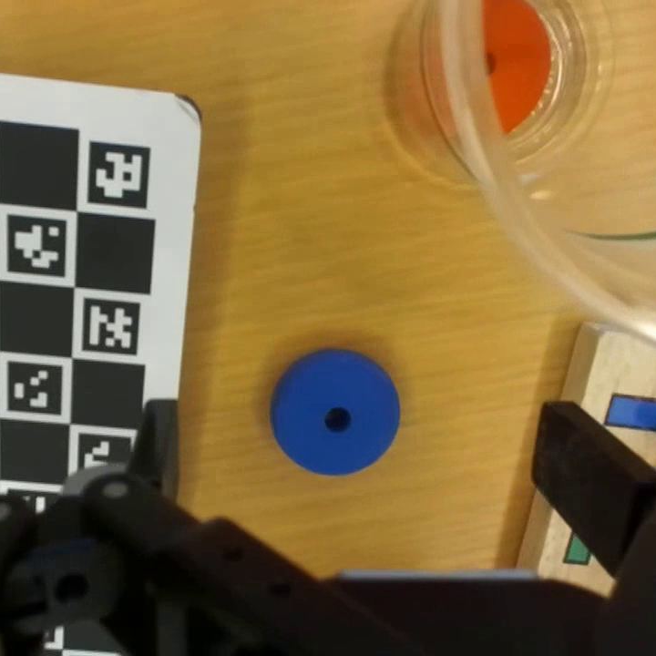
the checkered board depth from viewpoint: 17.9 centimeters
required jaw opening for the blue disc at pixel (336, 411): 3.7 centimeters
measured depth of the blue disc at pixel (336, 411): 19.9 centimeters
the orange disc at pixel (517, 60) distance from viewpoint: 16.8 centimeters
